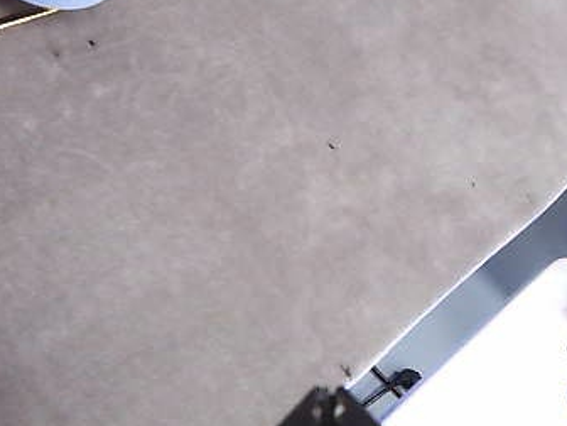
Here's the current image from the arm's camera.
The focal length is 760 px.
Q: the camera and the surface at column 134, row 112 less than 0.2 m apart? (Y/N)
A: N
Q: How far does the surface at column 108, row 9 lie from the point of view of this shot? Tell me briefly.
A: Close to 0.494 m.
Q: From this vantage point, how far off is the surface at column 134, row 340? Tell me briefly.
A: The camera is 0.395 m from the surface at column 134, row 340.
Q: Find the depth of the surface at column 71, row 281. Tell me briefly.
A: Depth: 0.395 m.
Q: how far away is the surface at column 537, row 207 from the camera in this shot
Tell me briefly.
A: Around 0.598 m.
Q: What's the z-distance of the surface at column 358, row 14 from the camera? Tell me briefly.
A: Roughly 0.609 m.
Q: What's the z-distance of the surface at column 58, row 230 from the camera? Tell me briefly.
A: Somewhere near 0.405 m.
